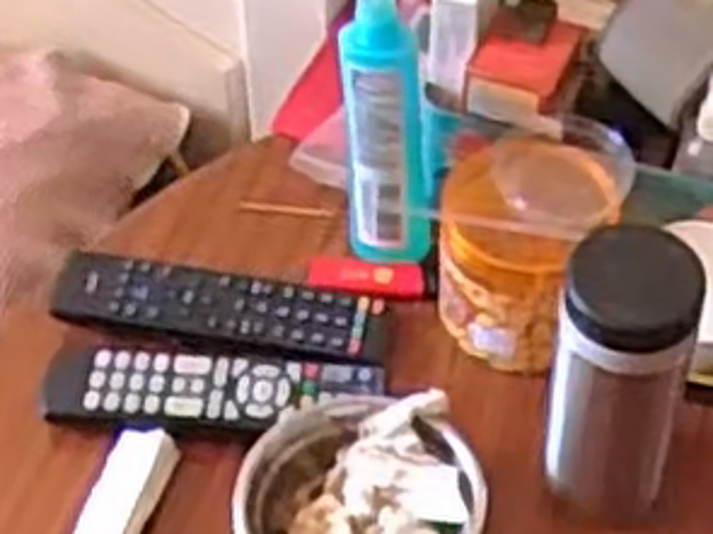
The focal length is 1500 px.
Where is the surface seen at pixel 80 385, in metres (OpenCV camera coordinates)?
(-0.149, 0.064, 0.822)

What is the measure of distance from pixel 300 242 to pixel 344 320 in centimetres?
6.9

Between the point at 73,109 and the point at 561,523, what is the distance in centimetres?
53.3

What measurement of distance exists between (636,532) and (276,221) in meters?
0.29

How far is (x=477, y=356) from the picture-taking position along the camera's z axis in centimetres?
84.8

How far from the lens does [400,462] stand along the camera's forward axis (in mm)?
773

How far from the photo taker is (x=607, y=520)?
2.536 feet

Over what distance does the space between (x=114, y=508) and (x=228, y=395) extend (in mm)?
86

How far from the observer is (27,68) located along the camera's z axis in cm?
115.5

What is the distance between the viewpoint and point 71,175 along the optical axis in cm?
107.2

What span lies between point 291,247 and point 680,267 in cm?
28.7

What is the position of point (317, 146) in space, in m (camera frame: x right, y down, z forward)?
(-0.024, -0.075, 0.938)

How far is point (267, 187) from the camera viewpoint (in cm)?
94.5

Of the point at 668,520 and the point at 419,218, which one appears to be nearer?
the point at 668,520

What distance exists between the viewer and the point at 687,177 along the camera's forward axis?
84.7cm

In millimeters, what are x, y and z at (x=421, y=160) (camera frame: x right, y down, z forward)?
(37, -61, 860)

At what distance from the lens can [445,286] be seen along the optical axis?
33.29 inches

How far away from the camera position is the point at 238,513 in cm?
76.0

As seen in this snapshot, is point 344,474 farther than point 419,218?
No

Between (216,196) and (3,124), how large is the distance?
0.734 ft
